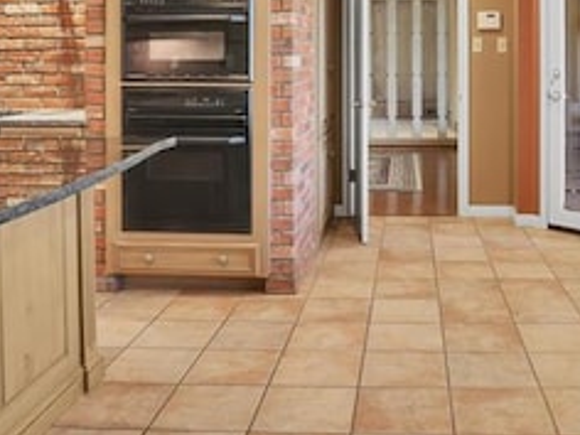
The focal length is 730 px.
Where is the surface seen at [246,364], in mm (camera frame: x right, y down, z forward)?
(-144, 558, 3038)

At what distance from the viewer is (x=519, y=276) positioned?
398 cm

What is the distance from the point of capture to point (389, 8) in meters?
8.60

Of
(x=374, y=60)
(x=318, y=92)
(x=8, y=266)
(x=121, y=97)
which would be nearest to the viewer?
(x=8, y=266)

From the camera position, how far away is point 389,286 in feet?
12.9

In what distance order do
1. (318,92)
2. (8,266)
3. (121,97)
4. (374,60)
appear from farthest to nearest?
(374,60) → (318,92) → (121,97) → (8,266)

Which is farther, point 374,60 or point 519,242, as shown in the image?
point 374,60

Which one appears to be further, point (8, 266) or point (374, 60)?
point (374, 60)

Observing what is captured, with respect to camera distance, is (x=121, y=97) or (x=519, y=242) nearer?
(x=121, y=97)

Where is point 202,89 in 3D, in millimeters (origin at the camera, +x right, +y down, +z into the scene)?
(-421, -653, 3706)

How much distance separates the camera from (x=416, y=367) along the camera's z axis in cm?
291

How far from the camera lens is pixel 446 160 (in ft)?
25.8

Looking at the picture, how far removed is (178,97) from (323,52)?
135 cm

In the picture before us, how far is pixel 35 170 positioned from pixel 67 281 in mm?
890

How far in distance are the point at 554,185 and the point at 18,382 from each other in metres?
3.64

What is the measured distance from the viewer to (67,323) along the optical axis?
278cm

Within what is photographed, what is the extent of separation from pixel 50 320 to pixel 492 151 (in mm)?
3563

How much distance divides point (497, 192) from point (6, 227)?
12.6 ft

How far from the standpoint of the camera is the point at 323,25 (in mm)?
4640

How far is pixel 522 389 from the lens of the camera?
266cm

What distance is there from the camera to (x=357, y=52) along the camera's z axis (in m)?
4.66

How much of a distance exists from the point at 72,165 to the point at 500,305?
2276 mm

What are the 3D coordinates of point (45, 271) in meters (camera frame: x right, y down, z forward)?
(-0.78, 0.16, 2.60)
